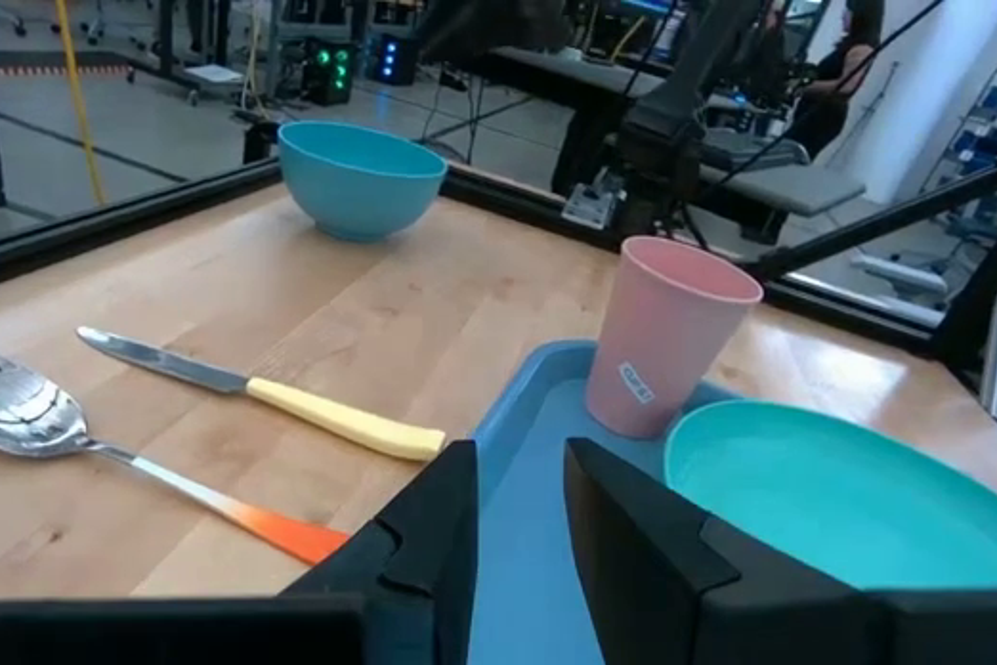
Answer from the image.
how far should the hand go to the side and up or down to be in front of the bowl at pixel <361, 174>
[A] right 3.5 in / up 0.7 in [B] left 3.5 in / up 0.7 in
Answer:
B
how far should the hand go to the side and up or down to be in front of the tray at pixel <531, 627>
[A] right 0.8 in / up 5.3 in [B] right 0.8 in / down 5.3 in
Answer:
B
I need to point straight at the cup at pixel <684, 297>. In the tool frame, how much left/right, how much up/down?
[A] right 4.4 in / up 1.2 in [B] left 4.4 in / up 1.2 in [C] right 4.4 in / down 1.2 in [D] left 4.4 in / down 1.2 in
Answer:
C
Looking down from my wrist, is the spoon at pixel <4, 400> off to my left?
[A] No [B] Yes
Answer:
B
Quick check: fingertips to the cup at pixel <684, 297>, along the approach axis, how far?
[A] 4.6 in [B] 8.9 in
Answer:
B
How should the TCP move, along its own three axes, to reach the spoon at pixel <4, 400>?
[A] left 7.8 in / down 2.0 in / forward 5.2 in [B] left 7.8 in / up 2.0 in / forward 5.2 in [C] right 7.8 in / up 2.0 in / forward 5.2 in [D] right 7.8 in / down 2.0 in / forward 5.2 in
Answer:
A
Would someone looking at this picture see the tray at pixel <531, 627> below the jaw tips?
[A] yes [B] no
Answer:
A
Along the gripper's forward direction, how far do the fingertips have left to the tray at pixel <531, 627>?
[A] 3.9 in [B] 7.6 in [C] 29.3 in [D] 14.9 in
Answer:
A
